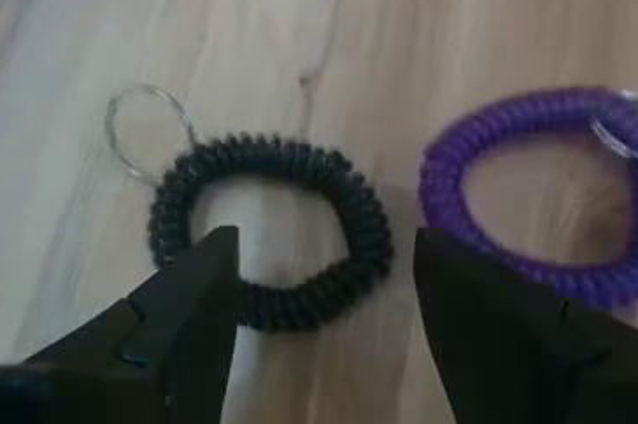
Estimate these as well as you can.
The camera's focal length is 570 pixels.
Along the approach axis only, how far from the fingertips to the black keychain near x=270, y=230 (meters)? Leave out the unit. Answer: 0.028
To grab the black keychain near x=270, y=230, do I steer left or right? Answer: left
